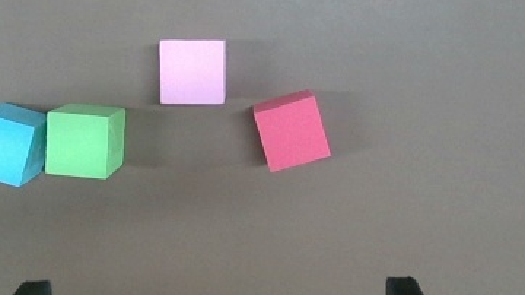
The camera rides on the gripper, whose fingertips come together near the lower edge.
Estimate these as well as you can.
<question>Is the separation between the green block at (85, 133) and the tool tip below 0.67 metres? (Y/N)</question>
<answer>Y</answer>
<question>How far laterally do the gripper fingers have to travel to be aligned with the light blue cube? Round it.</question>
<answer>Approximately 0.23 metres to the left.</answer>
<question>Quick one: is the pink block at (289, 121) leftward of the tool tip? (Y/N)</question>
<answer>N</answer>
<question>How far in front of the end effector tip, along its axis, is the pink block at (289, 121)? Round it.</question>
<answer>It's 0.37 metres.</answer>
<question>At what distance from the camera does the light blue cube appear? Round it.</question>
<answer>Somewhere near 0.53 metres.</answer>
